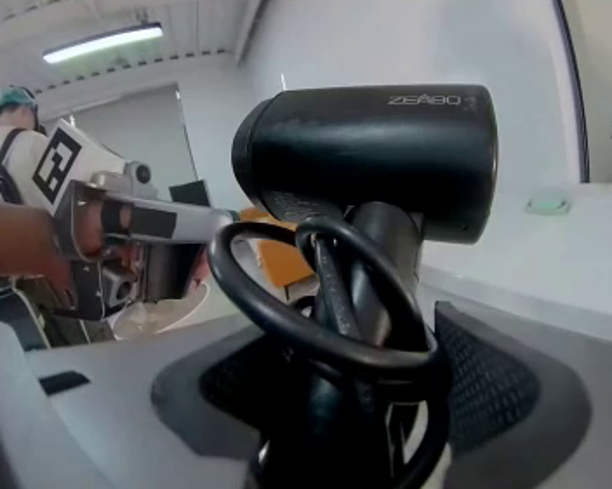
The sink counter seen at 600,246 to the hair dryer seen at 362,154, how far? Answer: around 0.635 m
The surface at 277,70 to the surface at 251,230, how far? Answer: around 2.758 m
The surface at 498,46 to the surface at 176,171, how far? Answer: around 4.123 m
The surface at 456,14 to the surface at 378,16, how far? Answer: around 0.460 m
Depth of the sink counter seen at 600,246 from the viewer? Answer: around 0.348 m
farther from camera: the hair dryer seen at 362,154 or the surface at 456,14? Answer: the surface at 456,14
